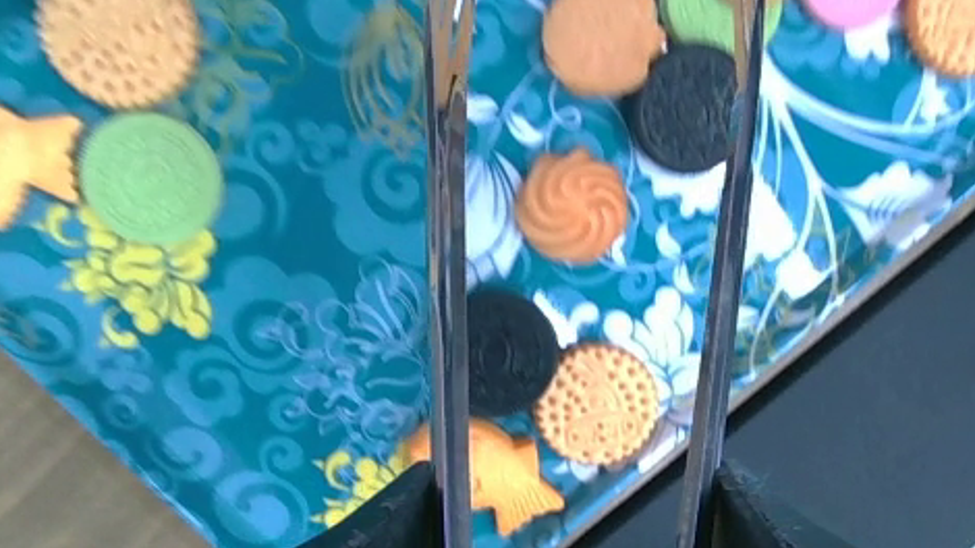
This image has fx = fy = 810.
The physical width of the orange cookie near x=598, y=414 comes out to 4.5 cm.
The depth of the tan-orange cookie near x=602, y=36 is 27.8 cm.
